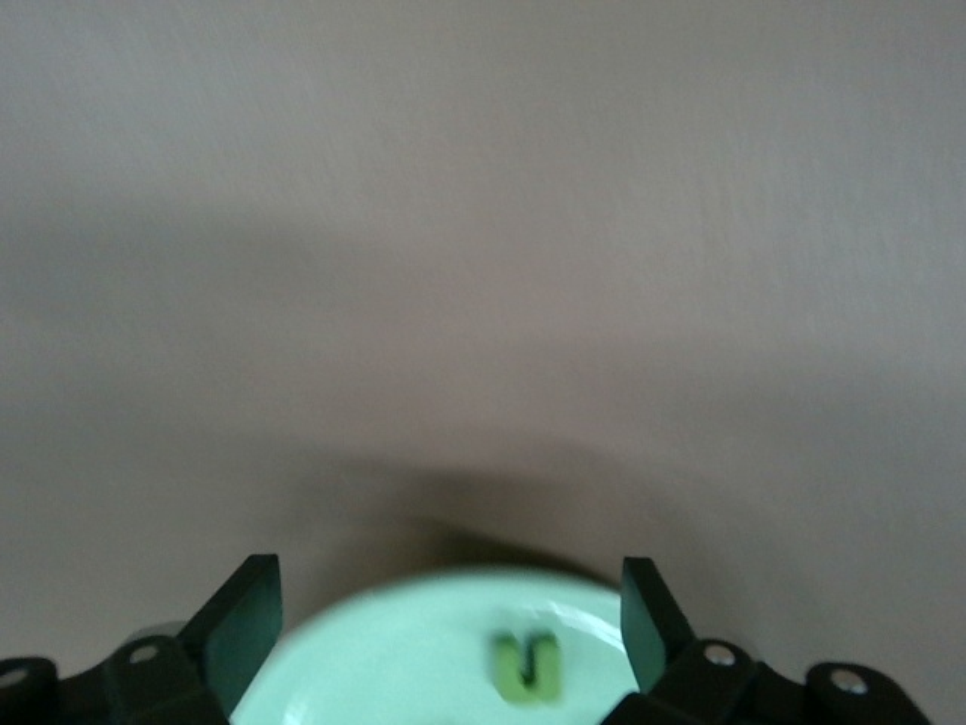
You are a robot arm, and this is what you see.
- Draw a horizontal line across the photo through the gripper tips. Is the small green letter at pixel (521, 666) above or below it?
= below
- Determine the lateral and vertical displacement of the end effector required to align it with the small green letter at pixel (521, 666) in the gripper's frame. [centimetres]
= 2.2 to the right, 4.7 down
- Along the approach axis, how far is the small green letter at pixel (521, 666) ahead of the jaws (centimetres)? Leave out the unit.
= 3.9
